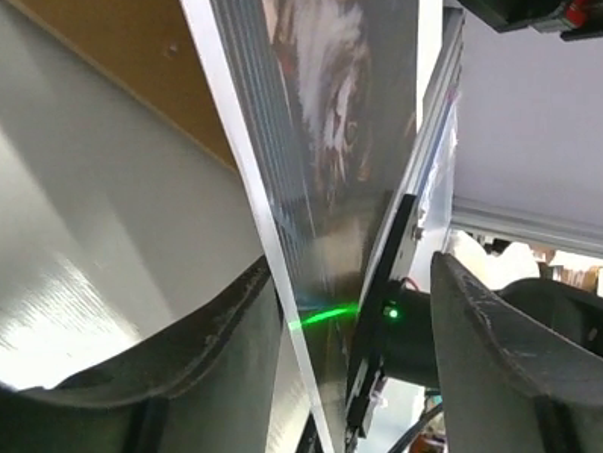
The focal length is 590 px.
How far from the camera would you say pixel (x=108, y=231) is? Approx. 13.0 cm
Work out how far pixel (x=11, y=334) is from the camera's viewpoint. Approx. 11.3 cm
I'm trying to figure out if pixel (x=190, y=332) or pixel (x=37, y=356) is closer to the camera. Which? Pixel (x=190, y=332)
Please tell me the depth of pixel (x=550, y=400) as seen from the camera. Approx. 5.6 cm
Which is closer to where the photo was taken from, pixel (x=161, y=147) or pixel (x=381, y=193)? Pixel (x=161, y=147)
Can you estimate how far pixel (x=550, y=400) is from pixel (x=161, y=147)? Approx. 10.6 cm
